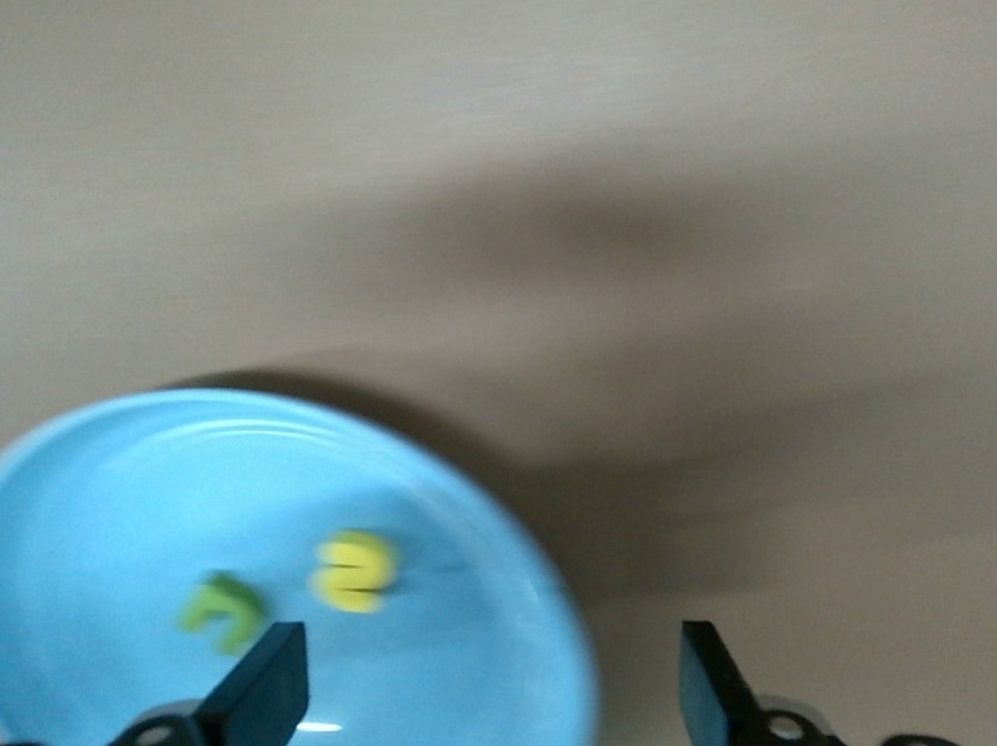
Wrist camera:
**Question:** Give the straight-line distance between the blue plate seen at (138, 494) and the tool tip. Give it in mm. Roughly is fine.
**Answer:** approx. 118 millimetres

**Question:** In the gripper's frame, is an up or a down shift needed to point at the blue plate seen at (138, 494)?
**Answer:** up

